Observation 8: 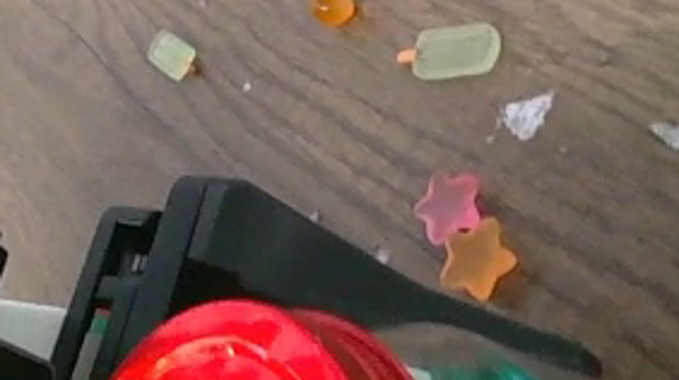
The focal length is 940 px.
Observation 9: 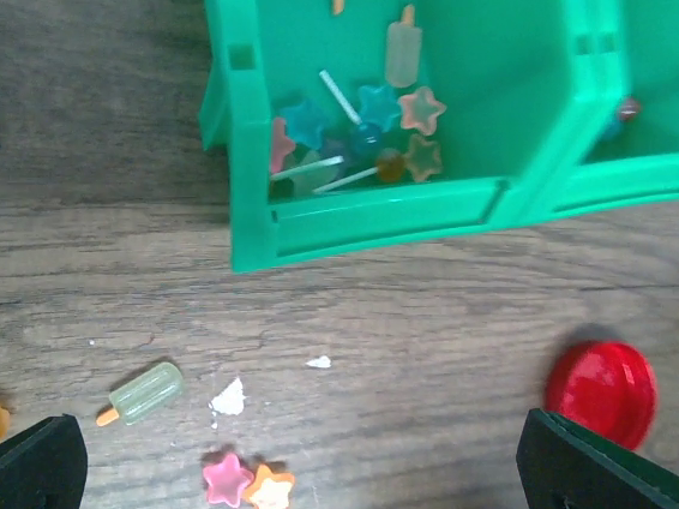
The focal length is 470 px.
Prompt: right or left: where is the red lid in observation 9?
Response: Right.

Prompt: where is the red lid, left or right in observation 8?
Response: Left.

